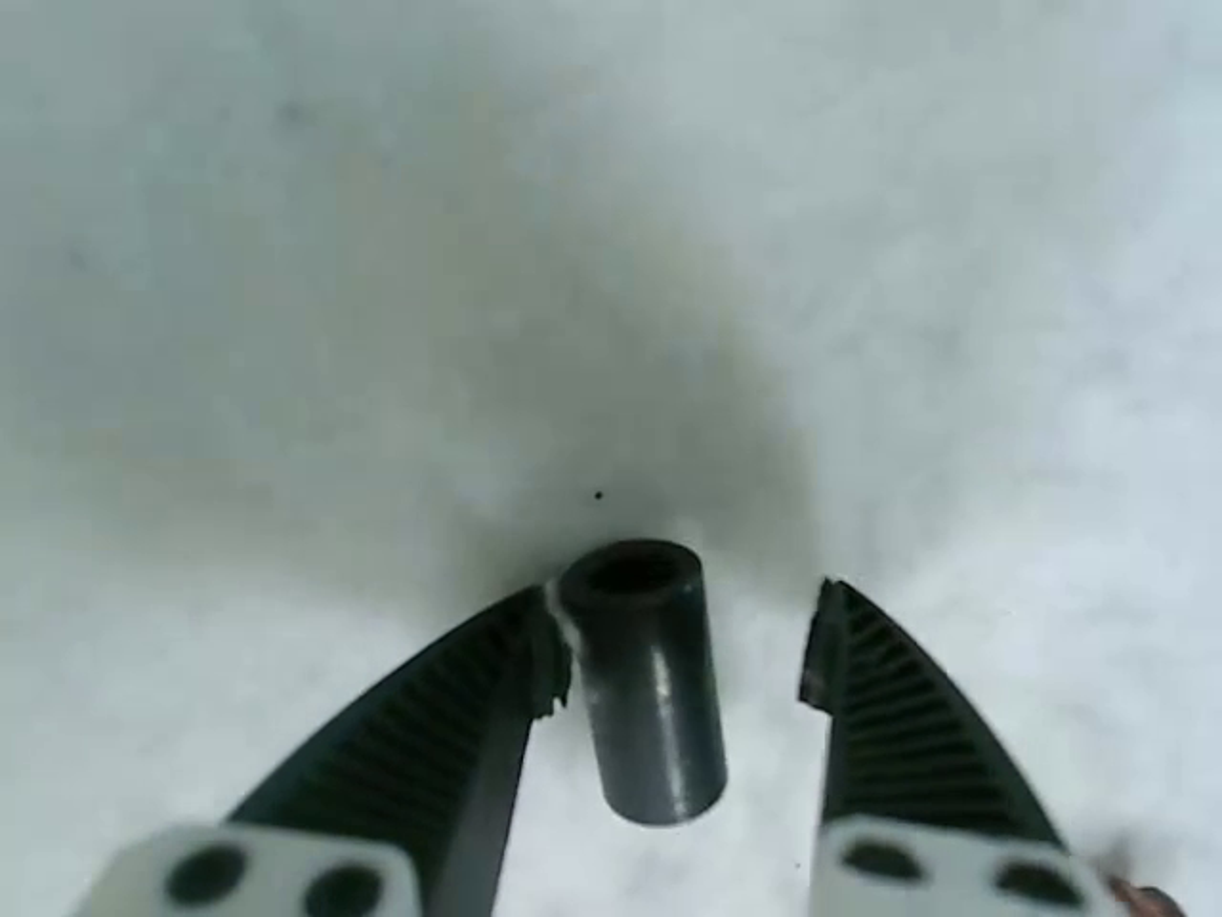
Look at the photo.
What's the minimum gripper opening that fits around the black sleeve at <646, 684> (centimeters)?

2.1 cm

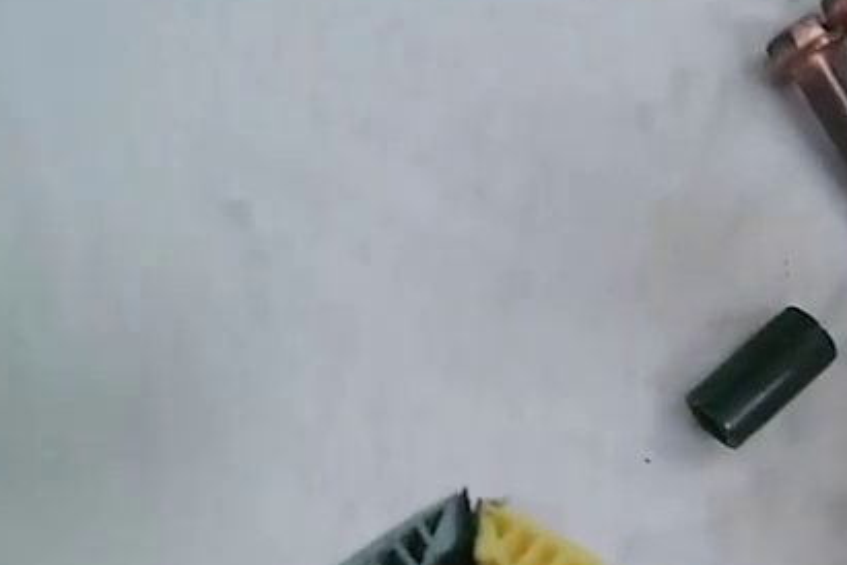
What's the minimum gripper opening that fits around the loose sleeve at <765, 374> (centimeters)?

1.7 cm

